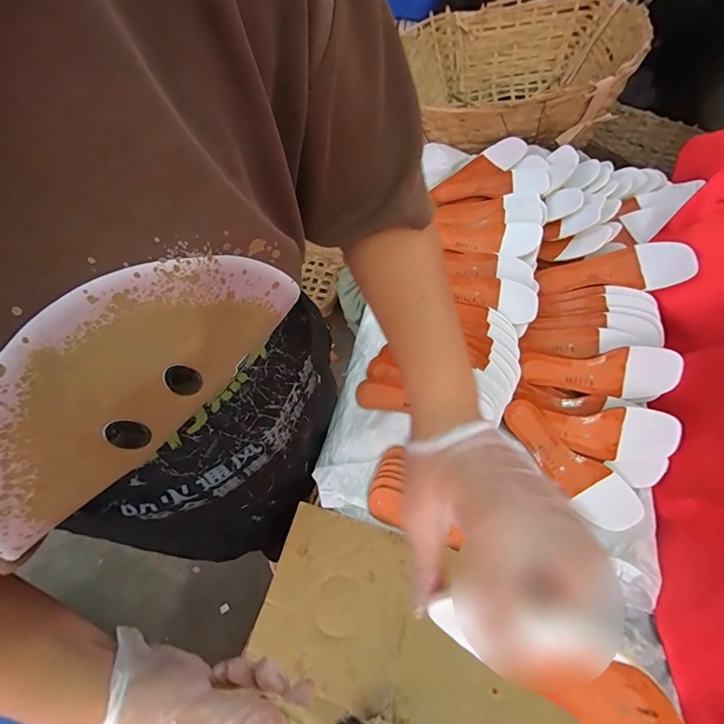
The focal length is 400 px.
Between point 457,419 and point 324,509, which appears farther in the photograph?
point 324,509

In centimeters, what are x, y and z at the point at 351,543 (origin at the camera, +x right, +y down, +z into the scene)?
(-1.5, 26.9, 58.8)

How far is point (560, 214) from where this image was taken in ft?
2.61

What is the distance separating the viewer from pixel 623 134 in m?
1.72

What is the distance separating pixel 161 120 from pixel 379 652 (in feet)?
2.01

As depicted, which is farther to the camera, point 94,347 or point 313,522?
point 313,522

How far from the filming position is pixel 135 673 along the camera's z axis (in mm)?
256

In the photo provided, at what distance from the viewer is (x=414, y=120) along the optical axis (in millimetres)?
290

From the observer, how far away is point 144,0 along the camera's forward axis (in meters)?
0.15

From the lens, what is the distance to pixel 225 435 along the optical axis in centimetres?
33.4

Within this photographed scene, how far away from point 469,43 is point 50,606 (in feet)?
5.15

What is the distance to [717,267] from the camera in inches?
25.00

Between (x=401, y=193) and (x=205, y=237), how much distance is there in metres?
0.18

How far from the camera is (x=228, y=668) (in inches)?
11.03

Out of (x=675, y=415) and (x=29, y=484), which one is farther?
(x=675, y=415)

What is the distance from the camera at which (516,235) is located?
2.637 feet

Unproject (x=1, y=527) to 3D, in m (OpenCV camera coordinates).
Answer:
(-0.171, 0.078, 0.188)

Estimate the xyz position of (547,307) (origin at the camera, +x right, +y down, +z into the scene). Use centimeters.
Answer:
(34.5, -10.2, 74.0)

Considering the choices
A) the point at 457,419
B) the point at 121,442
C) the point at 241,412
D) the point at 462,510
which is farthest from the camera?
the point at 241,412

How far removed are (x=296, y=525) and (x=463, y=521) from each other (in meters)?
0.43

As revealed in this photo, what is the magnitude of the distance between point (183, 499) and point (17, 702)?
0.520ft

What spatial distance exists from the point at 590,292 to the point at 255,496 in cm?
65.4

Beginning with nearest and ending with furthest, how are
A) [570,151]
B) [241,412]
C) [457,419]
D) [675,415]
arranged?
[457,419], [241,412], [675,415], [570,151]
